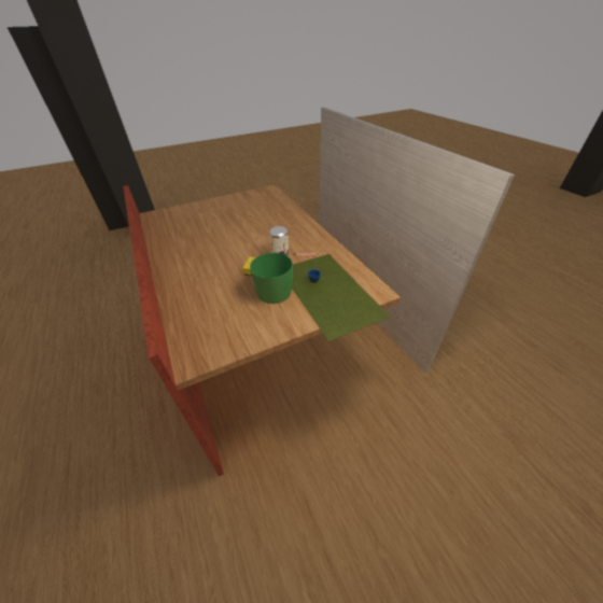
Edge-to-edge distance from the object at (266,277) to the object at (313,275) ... 7 centimetres
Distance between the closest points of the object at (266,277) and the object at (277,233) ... 11 centimetres
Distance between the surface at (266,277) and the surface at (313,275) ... 17 centimetres
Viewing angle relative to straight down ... 47°
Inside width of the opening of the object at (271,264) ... 13 centimetres
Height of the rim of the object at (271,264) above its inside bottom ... 11 centimetres
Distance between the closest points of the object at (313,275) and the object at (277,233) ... 14 centimetres
